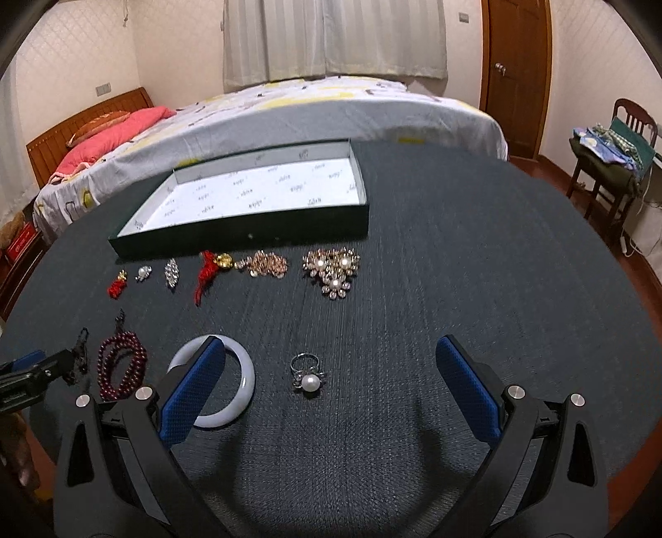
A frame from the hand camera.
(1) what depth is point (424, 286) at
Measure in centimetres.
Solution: 19.8 cm.
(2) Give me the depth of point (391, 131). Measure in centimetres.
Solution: 52.3 cm.
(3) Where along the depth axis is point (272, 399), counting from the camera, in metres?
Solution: 0.142 m.
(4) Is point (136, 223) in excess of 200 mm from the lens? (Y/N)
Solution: Y.
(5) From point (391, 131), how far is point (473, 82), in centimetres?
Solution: 178.6 cm.
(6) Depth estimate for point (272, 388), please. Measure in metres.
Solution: 0.147 m.
